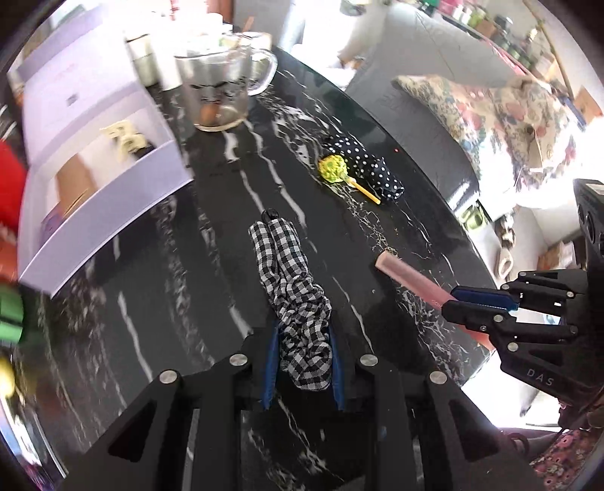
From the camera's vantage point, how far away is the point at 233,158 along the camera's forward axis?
22.8 cm

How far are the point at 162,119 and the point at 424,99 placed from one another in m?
0.38

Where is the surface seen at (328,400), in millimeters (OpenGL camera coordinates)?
(22, -114, -155)

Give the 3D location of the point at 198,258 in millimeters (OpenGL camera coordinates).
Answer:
(-87, -2, -185)

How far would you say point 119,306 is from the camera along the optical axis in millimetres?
159

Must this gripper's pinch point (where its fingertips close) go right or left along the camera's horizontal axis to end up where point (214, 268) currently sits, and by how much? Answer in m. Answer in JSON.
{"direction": "left", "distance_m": 0.071}

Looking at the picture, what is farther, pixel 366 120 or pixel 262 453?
pixel 366 120

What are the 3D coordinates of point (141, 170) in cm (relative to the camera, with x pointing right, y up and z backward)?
(-13.8, 7.4, -15.6)

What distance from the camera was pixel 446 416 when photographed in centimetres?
4.5

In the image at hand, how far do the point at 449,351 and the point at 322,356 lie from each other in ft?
0.55

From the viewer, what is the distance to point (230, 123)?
23.6 centimetres

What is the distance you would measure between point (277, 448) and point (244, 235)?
7.19 inches

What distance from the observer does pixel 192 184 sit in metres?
0.21

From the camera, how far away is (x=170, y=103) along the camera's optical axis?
263mm

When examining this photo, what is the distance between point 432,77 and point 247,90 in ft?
1.02

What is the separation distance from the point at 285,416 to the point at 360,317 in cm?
10.1

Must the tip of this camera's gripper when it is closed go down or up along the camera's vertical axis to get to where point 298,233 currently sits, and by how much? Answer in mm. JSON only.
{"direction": "up", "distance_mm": 54}

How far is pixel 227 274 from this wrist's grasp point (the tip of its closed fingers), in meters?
0.08

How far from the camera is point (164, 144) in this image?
15.6 centimetres

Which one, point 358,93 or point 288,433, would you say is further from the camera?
point 358,93

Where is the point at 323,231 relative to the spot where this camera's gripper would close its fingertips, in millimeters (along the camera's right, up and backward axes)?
(20, 57, -77)

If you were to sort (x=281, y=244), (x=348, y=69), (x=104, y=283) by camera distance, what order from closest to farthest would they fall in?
(x=281, y=244)
(x=104, y=283)
(x=348, y=69)

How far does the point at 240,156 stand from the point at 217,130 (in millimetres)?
57

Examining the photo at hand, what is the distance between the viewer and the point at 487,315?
4.52 inches

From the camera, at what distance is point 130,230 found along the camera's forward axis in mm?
185

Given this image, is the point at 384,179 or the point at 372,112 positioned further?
the point at 372,112

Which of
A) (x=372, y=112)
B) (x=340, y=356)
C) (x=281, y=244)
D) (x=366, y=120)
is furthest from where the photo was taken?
(x=372, y=112)
